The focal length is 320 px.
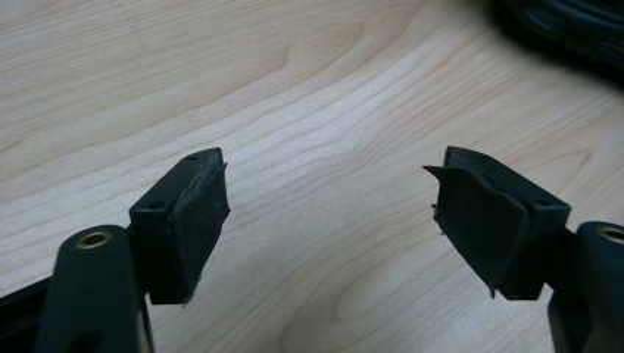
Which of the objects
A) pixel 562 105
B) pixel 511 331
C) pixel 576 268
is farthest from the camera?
pixel 562 105

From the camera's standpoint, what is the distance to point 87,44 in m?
0.168

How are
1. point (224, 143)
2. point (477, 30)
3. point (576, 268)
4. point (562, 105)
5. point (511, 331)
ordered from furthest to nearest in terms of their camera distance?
point (477, 30) → point (562, 105) → point (224, 143) → point (511, 331) → point (576, 268)

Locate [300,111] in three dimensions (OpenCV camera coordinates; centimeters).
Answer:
(-0.6, -3.3, 15.8)

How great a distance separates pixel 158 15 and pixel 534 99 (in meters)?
0.218

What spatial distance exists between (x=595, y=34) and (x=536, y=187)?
0.493ft

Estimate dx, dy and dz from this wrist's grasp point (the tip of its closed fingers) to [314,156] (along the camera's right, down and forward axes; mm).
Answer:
(-4, -5, 39)

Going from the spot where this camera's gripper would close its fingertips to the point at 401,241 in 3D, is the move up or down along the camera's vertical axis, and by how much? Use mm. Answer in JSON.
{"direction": "down", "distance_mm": 31}

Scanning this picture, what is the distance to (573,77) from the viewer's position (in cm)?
18.6

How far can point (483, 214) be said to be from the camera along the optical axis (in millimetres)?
83

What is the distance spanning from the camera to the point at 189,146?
144 millimetres

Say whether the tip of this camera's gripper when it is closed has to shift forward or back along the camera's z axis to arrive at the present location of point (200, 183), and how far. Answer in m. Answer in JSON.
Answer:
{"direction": "back", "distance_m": 0.022}

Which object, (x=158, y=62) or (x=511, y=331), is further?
(x=158, y=62)

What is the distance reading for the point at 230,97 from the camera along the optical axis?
0.521 feet

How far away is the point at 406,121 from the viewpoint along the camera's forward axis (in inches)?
6.32

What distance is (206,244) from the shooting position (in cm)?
8.9

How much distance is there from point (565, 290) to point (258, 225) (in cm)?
9.8

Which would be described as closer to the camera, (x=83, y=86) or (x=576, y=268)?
(x=576, y=268)

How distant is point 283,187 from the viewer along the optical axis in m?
0.138

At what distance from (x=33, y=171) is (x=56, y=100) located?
0.126 feet

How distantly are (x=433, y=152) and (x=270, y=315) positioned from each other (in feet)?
0.339

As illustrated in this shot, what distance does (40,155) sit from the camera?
13.6 cm

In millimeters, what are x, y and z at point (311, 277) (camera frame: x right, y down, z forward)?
(0, 38, 121)

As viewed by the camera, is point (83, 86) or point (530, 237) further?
point (83, 86)

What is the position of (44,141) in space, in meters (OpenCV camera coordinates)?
(-0.118, -0.015, 0.139)

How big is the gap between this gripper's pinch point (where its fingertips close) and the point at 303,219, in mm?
34

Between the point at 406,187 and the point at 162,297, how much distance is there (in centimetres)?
10.5
